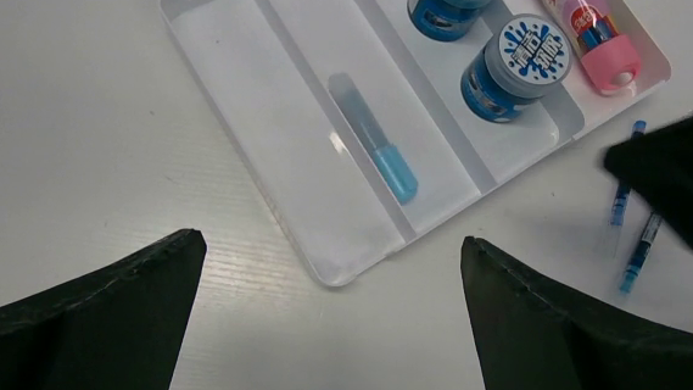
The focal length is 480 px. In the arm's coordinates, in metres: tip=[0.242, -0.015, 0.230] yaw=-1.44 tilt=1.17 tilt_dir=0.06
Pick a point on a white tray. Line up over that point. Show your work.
White tray: at (308, 10)
Going straight down, the gripper lands at: (285, 294)
Gap right in the image ~ 0.007 m
Gap up in the image ~ 0.243 m
Image right, in the arm's axes = (cos(yaw), sin(yaw)) = (cos(-1.44), sin(-1.44)) = (0.130, -0.991)
Image up, in the arm's axes = (-sin(yaw), cos(yaw)) = (0.991, 0.130)
Move = gap right * image right + gap up * image up = 0.007 * (0.130, -0.991) + 0.243 * (0.991, 0.130) = (0.242, 0.025) m
New position = tip + move = (0.242, -0.015) + (0.242, 0.025) = (0.484, 0.010) m
Length of the move = sqrt(0.242**2 + 0.025**2) = 0.243 m
Lined up already (within 0.02 m)? 0.243 >= 0.02, so no
